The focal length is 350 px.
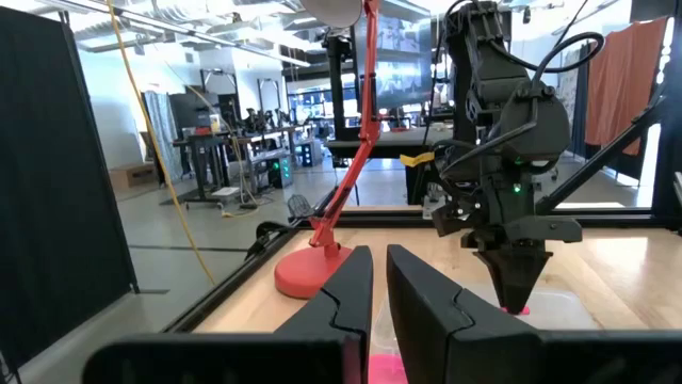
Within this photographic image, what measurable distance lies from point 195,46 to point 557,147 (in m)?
5.61

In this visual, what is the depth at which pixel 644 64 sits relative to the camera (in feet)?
9.80

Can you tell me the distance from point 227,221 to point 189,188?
148.8 cm

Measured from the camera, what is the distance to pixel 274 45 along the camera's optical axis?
5071 millimetres

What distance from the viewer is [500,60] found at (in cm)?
42.8

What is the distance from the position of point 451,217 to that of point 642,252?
41.4cm

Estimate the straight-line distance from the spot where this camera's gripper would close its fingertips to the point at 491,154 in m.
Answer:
0.28

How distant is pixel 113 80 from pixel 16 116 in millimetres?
3491

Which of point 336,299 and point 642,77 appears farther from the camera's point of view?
point 642,77

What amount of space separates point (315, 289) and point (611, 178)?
13.678 ft

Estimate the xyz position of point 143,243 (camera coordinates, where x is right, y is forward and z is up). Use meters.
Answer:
(-1.922, 3.283, -0.459)

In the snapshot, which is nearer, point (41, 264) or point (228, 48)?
point (41, 264)

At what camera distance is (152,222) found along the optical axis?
3.93 metres

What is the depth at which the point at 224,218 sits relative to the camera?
3844mm

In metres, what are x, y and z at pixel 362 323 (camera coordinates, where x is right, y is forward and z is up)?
(0.003, 0.062, -0.023)

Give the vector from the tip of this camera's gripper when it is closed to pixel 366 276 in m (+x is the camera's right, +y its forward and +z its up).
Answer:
(-0.005, -0.028, 0.000)

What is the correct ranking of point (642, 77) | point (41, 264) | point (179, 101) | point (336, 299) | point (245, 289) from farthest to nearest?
point (179, 101), point (642, 77), point (41, 264), point (245, 289), point (336, 299)

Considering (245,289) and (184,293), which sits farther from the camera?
(184,293)

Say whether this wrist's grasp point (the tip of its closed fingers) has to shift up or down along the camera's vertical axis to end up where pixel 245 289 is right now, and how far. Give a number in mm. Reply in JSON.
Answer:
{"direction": "down", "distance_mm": 132}

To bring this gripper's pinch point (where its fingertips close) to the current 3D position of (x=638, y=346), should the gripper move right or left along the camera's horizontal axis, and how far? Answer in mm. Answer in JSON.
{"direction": "right", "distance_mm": 20}

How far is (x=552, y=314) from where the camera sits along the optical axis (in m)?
0.40

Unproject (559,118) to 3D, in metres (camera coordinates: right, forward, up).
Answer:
(0.202, 0.321, 0.072)

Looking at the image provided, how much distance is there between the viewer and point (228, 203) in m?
4.34

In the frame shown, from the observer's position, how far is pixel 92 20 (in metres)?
4.33

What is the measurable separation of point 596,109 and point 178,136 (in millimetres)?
4952

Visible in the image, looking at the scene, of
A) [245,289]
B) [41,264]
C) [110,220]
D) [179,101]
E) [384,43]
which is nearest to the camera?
[245,289]

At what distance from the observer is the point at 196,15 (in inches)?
181.52
